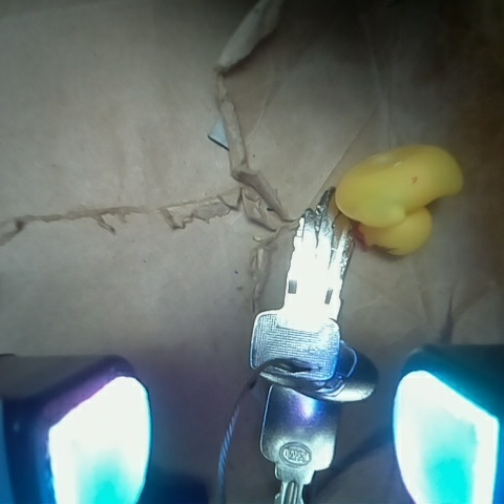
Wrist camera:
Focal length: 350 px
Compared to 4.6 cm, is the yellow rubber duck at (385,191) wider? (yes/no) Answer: No
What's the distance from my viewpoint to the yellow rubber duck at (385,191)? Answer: 88 mm
